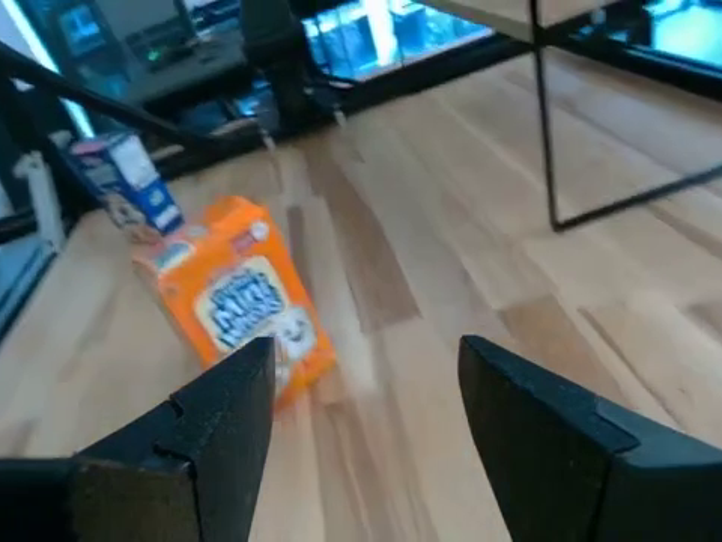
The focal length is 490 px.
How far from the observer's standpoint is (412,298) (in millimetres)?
361

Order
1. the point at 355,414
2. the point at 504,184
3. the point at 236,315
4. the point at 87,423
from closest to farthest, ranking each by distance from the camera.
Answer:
the point at 236,315 → the point at 355,414 → the point at 87,423 → the point at 504,184

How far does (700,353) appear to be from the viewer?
0.27m

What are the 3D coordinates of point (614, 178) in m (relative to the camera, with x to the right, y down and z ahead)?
(0.205, -0.075, 0.411)

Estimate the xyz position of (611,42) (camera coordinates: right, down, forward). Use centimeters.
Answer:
(29.9, -27.4, 60.4)

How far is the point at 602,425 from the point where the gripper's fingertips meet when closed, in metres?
0.05

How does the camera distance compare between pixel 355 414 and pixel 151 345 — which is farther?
pixel 151 345

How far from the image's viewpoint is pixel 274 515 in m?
0.26

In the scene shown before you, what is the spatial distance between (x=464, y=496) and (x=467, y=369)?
165 mm

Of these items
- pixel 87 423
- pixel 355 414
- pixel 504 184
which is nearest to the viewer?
pixel 355 414

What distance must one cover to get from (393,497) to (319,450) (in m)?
0.05

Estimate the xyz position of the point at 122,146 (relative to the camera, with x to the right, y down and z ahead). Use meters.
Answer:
(-0.252, -0.131, 0.496)

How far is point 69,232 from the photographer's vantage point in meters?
0.67

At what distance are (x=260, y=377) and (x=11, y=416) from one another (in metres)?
0.41

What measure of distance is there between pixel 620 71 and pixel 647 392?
1.487 ft

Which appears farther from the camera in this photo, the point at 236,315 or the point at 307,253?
the point at 307,253

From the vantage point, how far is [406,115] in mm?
655

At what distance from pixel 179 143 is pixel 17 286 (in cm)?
28.8

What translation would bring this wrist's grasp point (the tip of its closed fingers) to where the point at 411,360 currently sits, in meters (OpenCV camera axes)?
(0.029, 0.038, 0.206)

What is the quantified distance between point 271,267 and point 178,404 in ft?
0.68

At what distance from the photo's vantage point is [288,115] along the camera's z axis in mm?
703

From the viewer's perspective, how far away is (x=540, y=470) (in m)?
0.07

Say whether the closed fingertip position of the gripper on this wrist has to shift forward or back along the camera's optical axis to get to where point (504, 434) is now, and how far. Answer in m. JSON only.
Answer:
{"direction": "back", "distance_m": 0.025}

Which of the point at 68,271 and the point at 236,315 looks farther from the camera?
the point at 68,271

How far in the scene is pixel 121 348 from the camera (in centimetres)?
41.2

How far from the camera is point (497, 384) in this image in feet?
0.29

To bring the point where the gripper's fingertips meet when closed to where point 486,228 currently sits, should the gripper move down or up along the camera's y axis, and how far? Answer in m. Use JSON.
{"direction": "up", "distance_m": 0.054}
